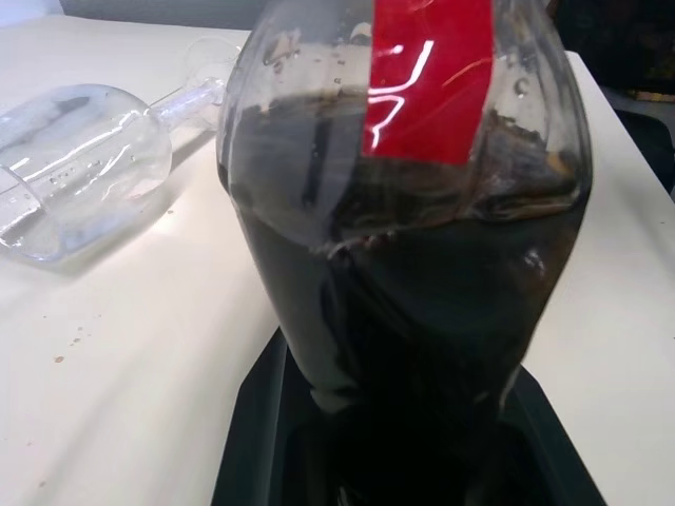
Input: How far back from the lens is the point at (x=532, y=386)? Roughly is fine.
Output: 7 centimeters
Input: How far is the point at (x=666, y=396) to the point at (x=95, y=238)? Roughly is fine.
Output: 27 centimeters
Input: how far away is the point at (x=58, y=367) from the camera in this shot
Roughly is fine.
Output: 17 centimeters
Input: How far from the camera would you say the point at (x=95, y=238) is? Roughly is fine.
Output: 22 centimeters
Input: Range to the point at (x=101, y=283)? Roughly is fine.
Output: 21 centimeters
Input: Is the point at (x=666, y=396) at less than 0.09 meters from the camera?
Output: No
